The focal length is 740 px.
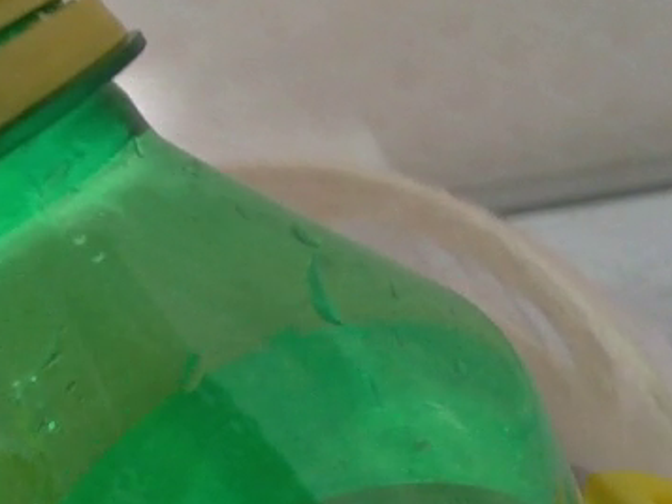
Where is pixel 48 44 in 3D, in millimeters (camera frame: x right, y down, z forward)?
(-30, -21, 74)

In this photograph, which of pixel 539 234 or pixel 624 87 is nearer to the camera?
pixel 624 87

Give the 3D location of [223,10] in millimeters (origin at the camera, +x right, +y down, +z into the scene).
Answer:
(-62, -133, 398)

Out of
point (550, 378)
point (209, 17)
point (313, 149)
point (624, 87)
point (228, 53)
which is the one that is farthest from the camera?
point (313, 149)

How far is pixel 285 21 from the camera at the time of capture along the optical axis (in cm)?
40.7

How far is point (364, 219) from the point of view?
0.745 ft

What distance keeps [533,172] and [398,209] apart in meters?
0.359

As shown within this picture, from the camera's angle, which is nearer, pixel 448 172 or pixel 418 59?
pixel 418 59

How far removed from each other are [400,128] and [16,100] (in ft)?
1.435

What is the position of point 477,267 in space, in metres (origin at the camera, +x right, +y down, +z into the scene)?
(0.040, 0.004, 0.212)

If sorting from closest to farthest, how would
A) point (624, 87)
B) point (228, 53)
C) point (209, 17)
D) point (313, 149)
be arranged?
point (209, 17)
point (228, 53)
point (624, 87)
point (313, 149)

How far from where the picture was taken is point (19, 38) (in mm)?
72

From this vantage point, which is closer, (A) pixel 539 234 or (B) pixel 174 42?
(B) pixel 174 42

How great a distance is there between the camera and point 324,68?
44.3 cm

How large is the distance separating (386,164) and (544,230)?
0.119m

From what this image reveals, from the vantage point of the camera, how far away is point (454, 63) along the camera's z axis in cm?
44.3

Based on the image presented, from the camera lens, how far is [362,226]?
231 mm

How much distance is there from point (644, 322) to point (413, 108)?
197 mm

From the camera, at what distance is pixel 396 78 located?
1.485 ft

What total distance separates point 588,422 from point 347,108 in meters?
0.311

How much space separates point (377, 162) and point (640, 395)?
38.1 centimetres

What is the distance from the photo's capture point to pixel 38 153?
0.076 meters

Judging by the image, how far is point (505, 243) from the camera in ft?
0.619
